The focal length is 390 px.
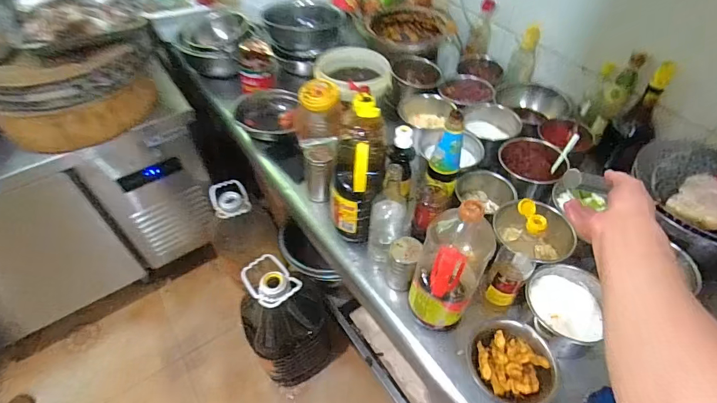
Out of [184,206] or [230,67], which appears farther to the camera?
[184,206]

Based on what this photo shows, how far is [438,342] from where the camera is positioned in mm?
725

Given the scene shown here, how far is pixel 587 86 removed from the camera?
1.054 metres

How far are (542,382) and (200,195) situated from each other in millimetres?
1174

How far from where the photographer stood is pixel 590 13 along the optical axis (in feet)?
3.358

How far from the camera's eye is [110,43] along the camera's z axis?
964 millimetres

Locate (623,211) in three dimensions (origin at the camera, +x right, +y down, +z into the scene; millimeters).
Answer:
(296, 12, 436)

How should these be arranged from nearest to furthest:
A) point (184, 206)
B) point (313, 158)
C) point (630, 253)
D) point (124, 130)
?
point (630, 253) → point (313, 158) → point (124, 130) → point (184, 206)

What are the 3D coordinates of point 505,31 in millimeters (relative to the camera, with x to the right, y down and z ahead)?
(454, -527, 1208)

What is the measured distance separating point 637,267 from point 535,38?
973 millimetres

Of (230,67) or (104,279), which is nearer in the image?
(230,67)

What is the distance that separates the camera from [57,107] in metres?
0.949

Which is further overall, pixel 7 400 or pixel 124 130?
pixel 7 400

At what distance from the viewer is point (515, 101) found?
1.206m

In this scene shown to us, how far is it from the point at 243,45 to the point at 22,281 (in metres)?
1.114

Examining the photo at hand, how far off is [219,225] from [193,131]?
0.383 meters

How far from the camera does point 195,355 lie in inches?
56.42

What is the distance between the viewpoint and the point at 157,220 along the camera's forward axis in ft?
4.525

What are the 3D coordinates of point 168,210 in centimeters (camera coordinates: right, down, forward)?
(-67.3, 3.2, 138.0)

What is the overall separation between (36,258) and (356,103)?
4.240ft

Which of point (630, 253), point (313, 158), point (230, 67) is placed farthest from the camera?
point (230, 67)

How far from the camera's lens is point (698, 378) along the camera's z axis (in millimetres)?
291

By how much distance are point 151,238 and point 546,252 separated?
4.225ft
